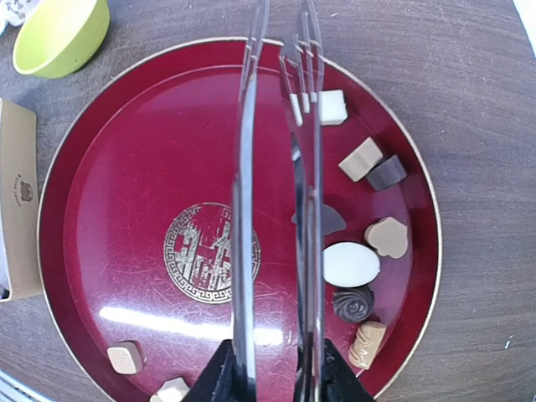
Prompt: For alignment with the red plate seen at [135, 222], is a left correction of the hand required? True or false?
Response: true

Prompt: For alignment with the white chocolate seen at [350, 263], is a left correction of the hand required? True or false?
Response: false

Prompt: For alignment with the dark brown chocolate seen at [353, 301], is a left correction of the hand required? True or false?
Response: false

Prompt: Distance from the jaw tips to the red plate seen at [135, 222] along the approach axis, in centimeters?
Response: 10.9 cm

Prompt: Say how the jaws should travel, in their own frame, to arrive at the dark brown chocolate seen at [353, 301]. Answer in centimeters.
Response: right 4.8 cm; down 3.6 cm; forward 6.1 cm

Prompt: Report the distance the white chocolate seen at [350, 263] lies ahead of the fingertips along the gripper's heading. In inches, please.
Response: 2.9 in

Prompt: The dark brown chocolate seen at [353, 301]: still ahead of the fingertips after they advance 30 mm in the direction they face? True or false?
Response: true

